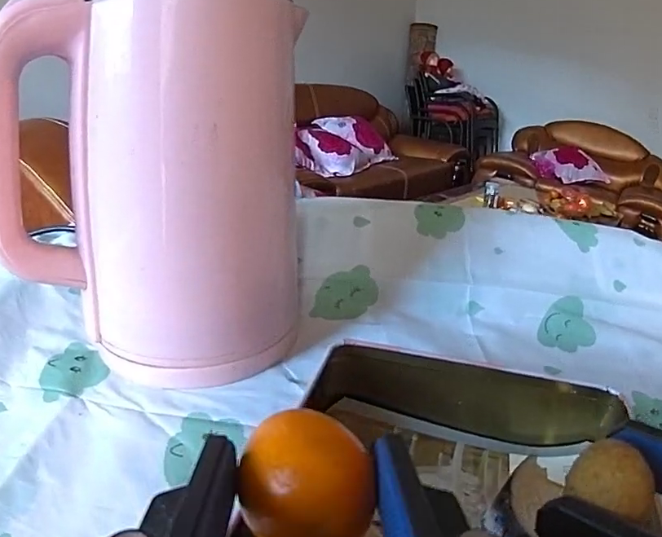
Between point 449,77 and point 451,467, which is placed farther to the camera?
point 449,77

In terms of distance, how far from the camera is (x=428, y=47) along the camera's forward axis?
4.36 m

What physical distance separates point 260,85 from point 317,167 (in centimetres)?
236.6

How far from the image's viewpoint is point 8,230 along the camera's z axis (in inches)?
9.04

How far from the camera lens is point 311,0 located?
10.664 ft

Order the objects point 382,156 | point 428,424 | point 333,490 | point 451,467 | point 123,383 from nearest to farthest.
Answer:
point 333,490 → point 451,467 → point 428,424 → point 123,383 → point 382,156

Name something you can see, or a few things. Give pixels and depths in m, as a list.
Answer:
- shallow pink-rimmed metal tray (470,398): 0.234 m
- smooth round orange (306,481): 0.102 m
- smooth pink plastic kettle (188,174): 0.244 m

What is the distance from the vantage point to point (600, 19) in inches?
134.56

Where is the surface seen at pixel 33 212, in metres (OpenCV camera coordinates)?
(-0.708, -0.152, 1.040)

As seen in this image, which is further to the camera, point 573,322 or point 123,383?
point 573,322

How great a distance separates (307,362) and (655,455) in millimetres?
222

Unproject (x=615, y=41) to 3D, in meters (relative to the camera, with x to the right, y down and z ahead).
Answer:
(2.399, -1.982, 3.411)

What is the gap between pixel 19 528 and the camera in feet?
0.53

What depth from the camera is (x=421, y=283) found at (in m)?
0.38

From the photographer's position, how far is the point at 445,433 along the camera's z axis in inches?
9.47

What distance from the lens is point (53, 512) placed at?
17.3 centimetres

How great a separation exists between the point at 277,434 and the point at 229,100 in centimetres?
18.2

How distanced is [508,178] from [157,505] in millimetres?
3544
